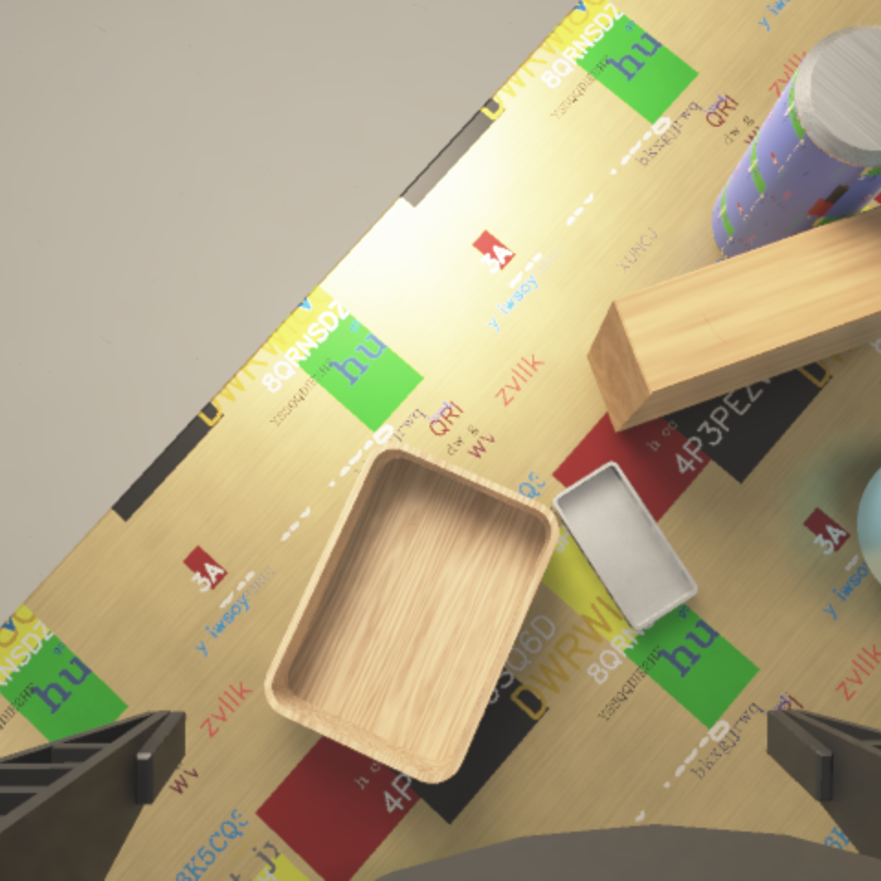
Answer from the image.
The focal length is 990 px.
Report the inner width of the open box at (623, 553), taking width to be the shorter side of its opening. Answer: ~31 millimetres
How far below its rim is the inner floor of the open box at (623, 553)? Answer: ~10 millimetres
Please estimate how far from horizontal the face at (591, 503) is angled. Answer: ~0 degrees
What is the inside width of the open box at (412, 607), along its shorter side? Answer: ~83 millimetres
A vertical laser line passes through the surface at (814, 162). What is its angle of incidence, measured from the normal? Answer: ~90 degrees
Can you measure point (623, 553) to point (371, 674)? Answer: ~127 millimetres
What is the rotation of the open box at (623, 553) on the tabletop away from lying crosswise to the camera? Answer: ~58 degrees
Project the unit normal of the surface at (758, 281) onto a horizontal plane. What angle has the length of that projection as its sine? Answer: ~0 degrees
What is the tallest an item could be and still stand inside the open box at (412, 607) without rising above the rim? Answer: ~35 millimetres
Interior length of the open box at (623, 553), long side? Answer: ~67 millimetres
